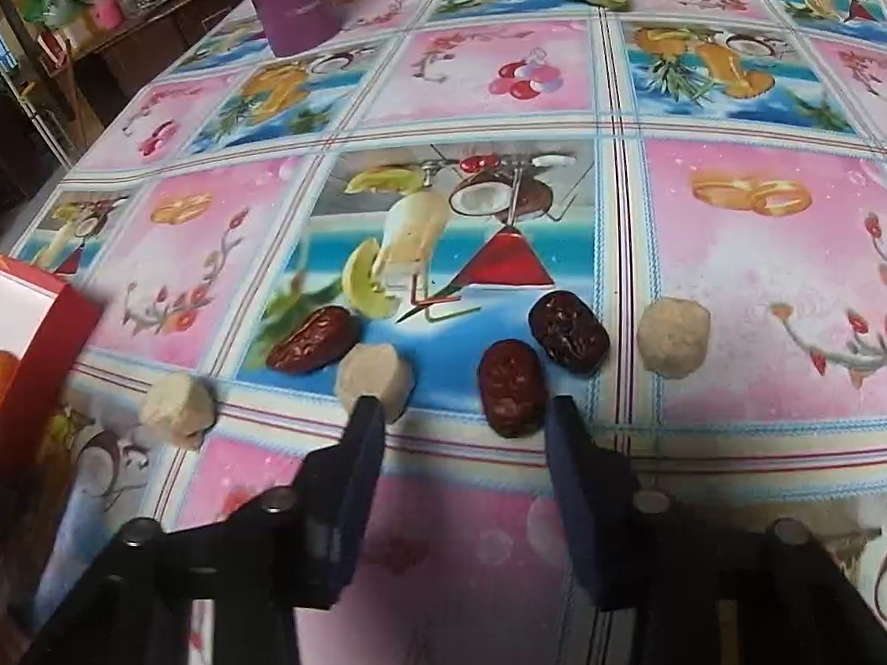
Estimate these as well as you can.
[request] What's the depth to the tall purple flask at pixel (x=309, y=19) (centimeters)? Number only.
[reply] 33
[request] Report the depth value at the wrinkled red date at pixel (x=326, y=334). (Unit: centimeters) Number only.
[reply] 15
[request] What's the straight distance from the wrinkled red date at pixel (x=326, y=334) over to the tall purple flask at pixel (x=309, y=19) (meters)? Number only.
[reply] 0.31
